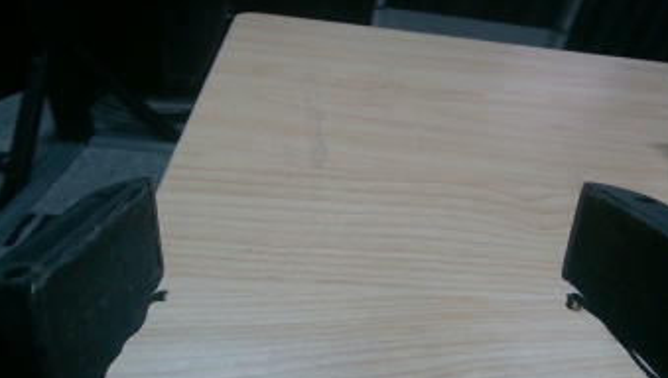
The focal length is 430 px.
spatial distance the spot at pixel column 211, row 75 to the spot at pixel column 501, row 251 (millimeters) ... 252
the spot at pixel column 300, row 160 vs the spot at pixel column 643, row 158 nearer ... spot at pixel column 300, row 160
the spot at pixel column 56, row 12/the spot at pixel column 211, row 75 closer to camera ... spot at pixel column 211, row 75
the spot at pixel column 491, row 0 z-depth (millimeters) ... 1354
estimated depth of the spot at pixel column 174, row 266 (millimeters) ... 170
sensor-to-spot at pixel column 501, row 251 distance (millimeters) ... 207
